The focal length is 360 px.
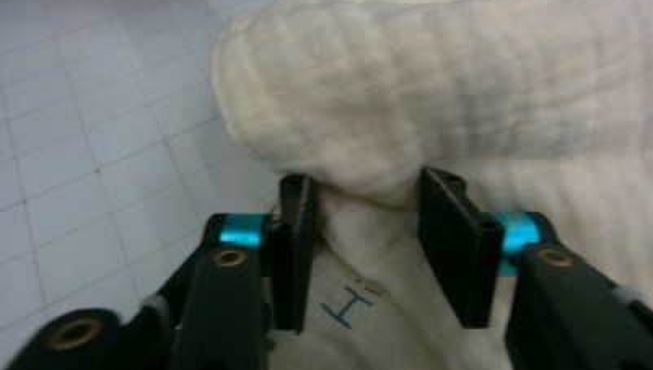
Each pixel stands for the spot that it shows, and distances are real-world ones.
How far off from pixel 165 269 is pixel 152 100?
2.73 inches

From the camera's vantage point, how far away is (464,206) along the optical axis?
0.076 meters

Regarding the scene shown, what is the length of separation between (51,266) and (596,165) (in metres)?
0.161

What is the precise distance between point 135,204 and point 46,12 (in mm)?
120

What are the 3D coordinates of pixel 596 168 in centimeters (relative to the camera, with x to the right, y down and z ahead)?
(7.5, -0.5, 9.6)

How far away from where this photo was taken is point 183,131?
13.1 centimetres

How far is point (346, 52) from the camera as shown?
0.088m

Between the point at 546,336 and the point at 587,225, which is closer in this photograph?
the point at 546,336

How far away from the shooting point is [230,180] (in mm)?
121

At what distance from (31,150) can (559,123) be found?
0.566ft

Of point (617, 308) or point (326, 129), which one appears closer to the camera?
point (617, 308)

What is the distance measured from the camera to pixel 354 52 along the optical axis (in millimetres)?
88

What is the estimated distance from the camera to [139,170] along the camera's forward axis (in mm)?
123

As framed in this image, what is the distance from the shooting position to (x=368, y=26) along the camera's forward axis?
0.295 feet

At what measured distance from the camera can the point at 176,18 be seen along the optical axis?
16.2cm

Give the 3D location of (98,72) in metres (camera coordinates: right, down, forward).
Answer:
(-0.094, -0.046, 0.146)

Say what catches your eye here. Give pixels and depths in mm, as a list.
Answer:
- cloth [443,80]: 89 mm

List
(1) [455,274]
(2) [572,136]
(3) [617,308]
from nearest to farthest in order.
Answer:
(3) [617,308] → (1) [455,274] → (2) [572,136]
